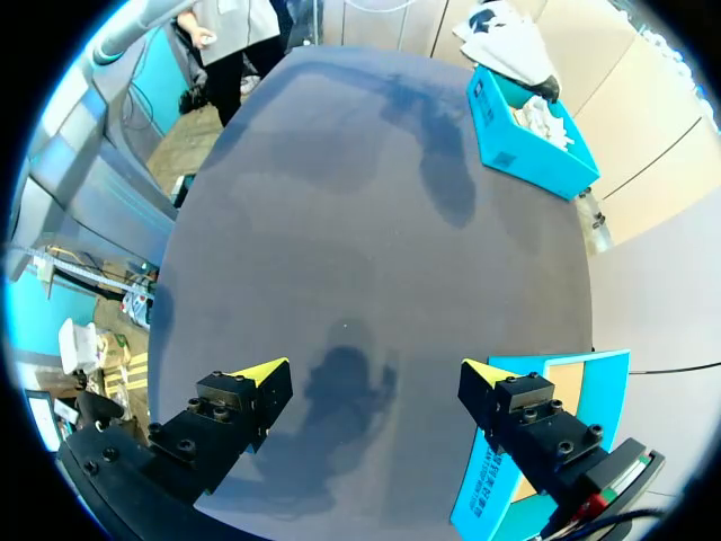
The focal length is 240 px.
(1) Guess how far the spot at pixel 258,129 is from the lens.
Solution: About 43.2 cm
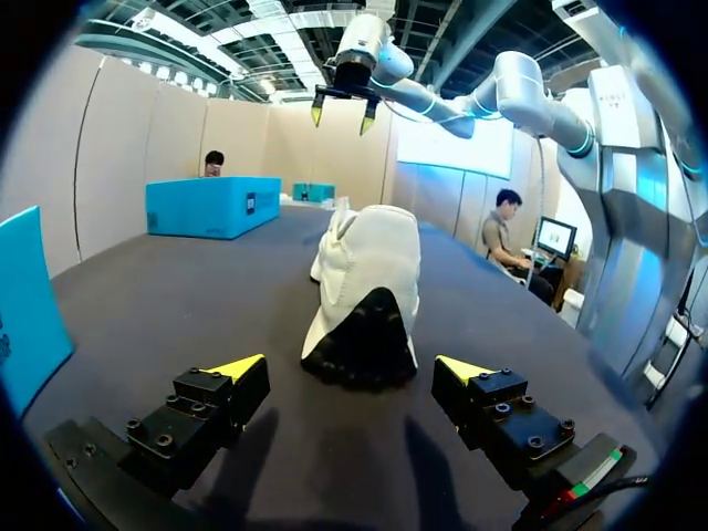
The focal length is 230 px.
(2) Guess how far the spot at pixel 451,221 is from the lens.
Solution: About 217.7 cm
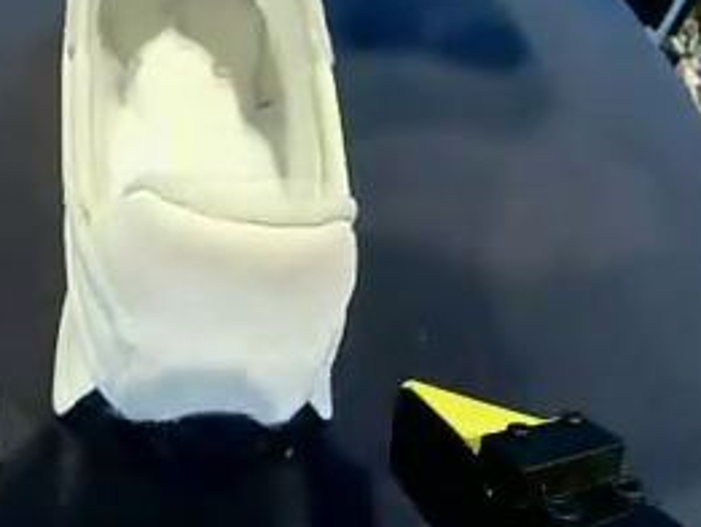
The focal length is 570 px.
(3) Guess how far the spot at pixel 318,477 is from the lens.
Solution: About 18.5 cm
